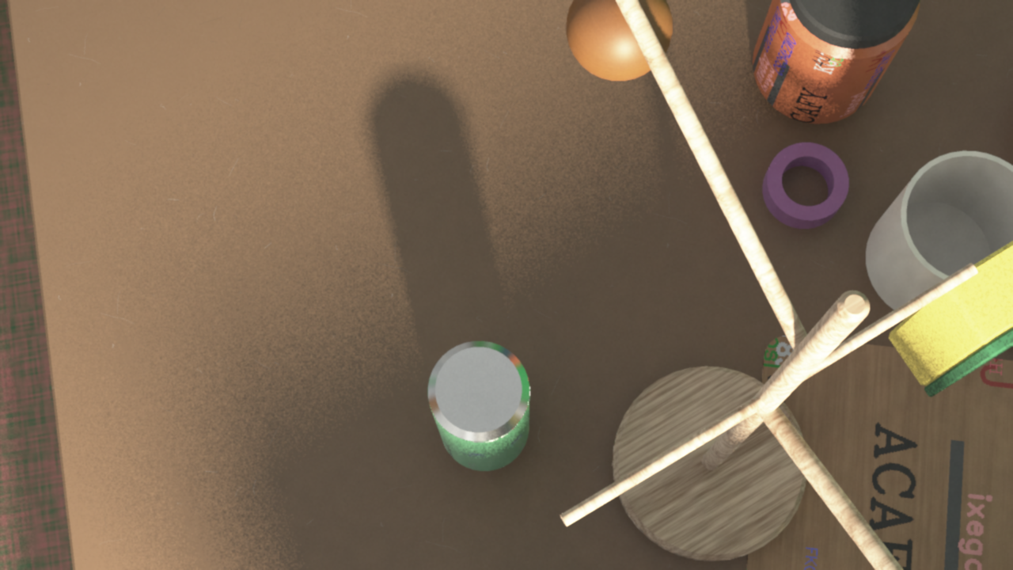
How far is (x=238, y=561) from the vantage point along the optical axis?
914 millimetres

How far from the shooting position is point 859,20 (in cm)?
84.9

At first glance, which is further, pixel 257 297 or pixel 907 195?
pixel 257 297

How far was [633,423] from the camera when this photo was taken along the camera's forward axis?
0.914 m

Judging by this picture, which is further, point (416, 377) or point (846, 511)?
point (416, 377)

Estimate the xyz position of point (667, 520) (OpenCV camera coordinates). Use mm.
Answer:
(94, 137, 900)

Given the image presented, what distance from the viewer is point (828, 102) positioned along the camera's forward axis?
0.931 meters

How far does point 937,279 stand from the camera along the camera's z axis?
86.1cm

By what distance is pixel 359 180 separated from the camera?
96.9cm

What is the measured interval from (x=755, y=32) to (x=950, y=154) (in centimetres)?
17.3

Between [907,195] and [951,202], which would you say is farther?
[951,202]

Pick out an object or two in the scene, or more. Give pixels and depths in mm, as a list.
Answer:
- ball [613, 37]: 578 mm

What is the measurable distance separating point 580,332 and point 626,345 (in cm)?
2.9

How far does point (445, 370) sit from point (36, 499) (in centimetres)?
111.0

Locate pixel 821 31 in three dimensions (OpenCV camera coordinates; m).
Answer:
(0.173, -0.139, 0.851)

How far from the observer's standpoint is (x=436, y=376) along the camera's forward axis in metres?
0.803

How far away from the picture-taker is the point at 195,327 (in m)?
0.948

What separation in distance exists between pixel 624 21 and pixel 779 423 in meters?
0.216
